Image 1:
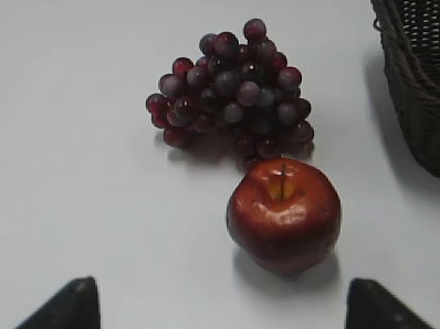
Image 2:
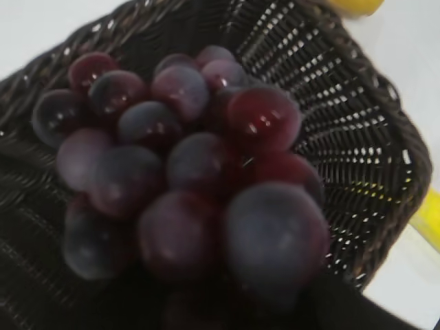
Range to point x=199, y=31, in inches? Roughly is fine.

10

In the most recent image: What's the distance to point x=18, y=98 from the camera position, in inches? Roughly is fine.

7

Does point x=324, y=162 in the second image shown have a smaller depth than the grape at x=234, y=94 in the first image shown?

yes

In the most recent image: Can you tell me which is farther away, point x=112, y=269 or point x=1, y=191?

point x=1, y=191

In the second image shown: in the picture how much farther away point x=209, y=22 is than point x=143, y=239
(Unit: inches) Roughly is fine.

7

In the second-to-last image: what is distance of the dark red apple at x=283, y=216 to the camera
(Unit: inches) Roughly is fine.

13

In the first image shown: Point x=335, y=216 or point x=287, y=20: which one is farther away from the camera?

point x=287, y=20

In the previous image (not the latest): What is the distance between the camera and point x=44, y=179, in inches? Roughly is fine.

18

